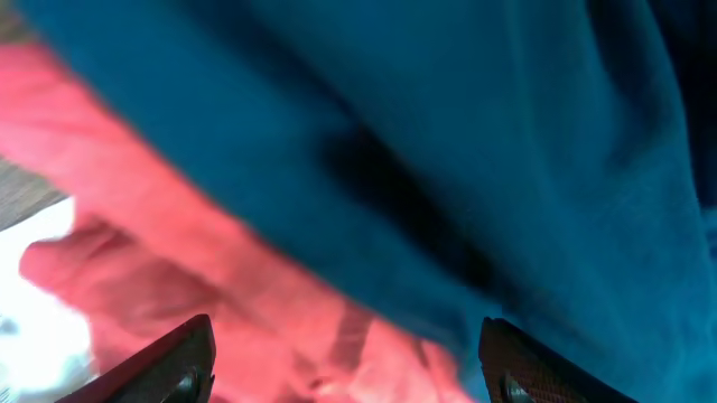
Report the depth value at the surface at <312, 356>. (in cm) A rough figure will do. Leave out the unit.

12

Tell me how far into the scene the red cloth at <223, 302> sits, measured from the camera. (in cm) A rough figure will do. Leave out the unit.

11

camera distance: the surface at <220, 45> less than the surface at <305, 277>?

Yes.

